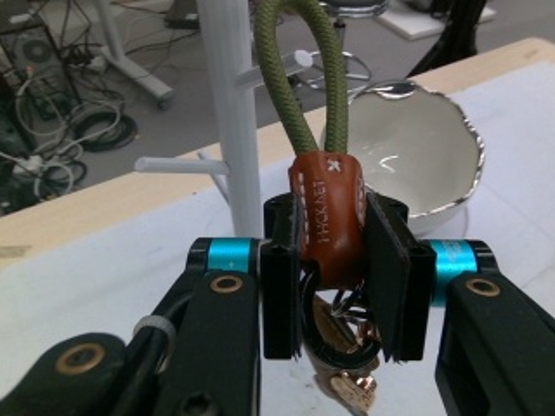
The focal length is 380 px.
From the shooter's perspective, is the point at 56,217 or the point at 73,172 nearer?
the point at 56,217

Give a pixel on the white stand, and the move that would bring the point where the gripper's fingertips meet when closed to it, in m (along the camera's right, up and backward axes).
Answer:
[233,113], offset (-0.036, 0.052, -0.066)

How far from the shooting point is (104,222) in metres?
0.378

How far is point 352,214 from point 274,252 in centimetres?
3.1

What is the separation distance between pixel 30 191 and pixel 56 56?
0.518 m

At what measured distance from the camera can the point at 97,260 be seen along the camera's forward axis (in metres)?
0.331

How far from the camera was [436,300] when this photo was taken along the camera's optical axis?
77 millimetres

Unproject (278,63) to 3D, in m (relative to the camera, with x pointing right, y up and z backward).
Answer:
(0.000, 0.046, -0.119)

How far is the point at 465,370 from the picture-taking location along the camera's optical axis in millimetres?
67

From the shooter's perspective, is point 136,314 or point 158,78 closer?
point 136,314

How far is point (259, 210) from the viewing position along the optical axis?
9.62 inches

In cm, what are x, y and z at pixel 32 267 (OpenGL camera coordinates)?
(-20.7, -5.0, -32.7)

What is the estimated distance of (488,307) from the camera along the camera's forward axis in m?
0.062

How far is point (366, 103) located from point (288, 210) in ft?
0.814

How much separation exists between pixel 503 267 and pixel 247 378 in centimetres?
34.8

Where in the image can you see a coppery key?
[349, 385]

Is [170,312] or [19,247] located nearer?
[170,312]

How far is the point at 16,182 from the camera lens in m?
1.265

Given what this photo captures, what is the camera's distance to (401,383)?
0.867 ft
